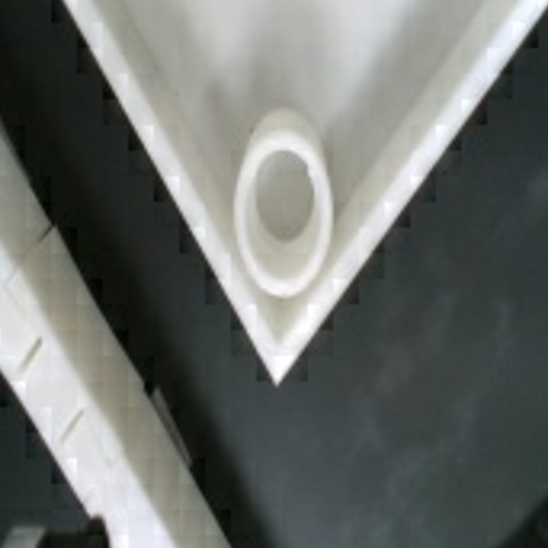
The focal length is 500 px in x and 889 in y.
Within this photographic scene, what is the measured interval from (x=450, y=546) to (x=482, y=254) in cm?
7.7

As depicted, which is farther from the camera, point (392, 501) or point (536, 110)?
point (392, 501)

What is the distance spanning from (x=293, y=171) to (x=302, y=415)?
60mm

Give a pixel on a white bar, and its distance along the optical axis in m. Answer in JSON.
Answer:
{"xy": [52, 379], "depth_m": 0.182}

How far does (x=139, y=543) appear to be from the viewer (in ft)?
0.638

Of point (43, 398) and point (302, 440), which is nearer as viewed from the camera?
point (43, 398)

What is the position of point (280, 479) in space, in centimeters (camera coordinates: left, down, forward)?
(-0.3, 5.0, 21.8)

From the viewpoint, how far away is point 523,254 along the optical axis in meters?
0.198

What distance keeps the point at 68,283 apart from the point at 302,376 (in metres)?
0.094

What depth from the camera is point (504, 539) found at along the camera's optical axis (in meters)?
0.221

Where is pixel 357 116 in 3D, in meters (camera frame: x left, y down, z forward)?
(-0.031, -0.033, 0.187)

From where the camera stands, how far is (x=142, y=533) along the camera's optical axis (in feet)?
0.634

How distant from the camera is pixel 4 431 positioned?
0.707 ft

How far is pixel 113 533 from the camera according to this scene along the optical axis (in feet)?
0.635

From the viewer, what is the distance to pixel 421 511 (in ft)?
0.722

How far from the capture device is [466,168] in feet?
0.632

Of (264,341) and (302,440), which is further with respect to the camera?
(302,440)

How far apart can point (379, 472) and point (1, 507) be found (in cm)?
16.5
